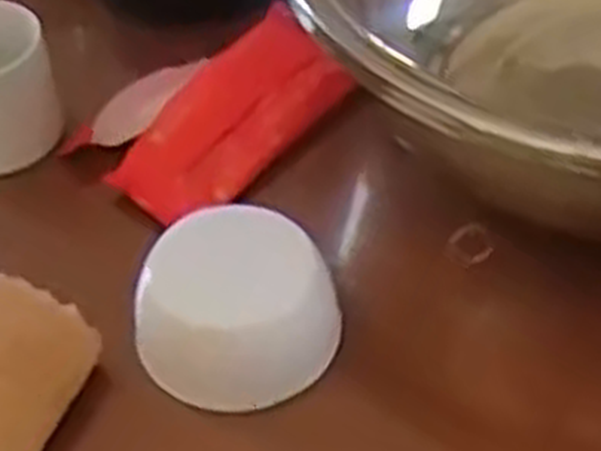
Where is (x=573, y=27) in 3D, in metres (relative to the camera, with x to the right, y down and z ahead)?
(0.154, -0.112, 0.664)

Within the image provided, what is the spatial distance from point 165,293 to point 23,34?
19.1cm

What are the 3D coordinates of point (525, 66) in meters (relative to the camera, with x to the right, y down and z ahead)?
(0.130, -0.092, 0.676)

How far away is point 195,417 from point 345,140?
24.3 cm

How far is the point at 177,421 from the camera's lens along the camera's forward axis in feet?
1.62

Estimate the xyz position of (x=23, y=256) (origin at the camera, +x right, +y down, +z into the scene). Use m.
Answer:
(-0.149, 0.017, 0.606)

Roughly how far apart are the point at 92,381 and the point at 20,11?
22.2 cm

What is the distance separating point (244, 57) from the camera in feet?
2.09

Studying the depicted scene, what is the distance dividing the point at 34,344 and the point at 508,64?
0.34m

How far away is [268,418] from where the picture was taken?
502mm

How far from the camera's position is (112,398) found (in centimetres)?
50.0

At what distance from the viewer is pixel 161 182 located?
0.61 meters

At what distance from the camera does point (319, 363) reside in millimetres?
515

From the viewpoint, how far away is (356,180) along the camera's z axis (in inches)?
27.39

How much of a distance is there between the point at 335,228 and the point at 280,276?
20.7 centimetres

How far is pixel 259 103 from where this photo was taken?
24.86 inches

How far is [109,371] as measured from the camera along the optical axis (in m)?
0.51
